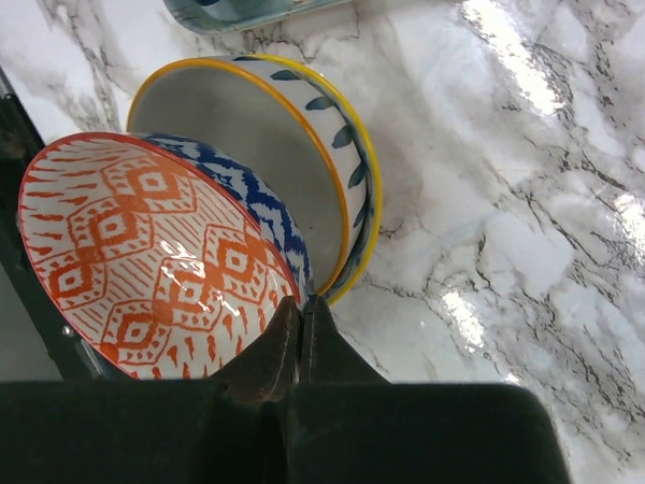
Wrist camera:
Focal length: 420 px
Looking at the spot at pixel 6,127 and the spot at pixel 330,244, what sits nearer the lens is the spot at pixel 330,244.
The orange-patterned bowl located at 159,271 sits 19 centimeters from the camera.
The z-distance from the camera to the yellow-rimmed bowl located at 268,141 is 15 centimeters.
The camera is separated from the spot at pixel 405,289 by 23 centimeters.
The spot at pixel 397,100 is more remote from the camera than the spot at pixel 43,264 by 5 centimeters.
The distance from the camera to the spot at pixel 28,344 is 41 centimeters.
From the yellow-rimmed bowl located at 268,141 to the orange-patterned bowl located at 159,271 it is 8 centimeters.
The distance from the spot at pixel 405,289 to the spot at pixel 43,264 is 17 centimeters.
